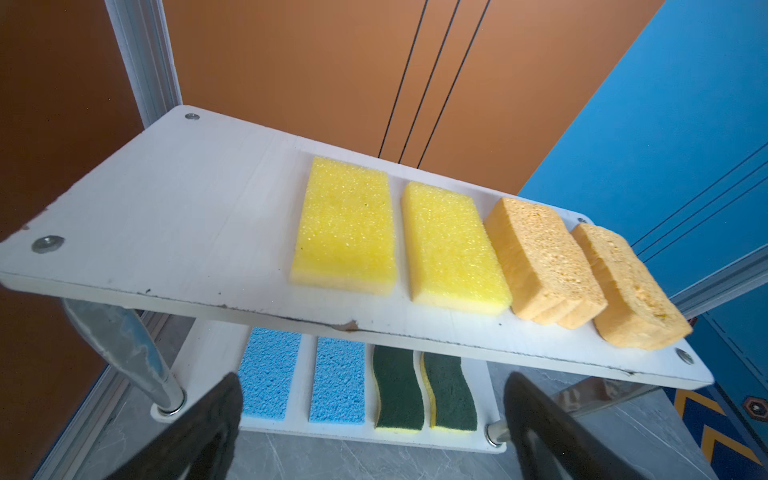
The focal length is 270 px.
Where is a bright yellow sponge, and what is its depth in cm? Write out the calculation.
Location: (345, 241)
Edges: (300, 218), (394, 235)
Span in the image = sqrt((394 - 300)^2 + (235 - 218)^2) = 96 px
Physical span: about 6.7 cm
Distance = focal length * physical span / span in the image = 270 * 6.7 / 96 = 18.8 cm
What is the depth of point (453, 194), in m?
0.261
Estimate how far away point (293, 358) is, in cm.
40.0
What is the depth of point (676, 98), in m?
0.397
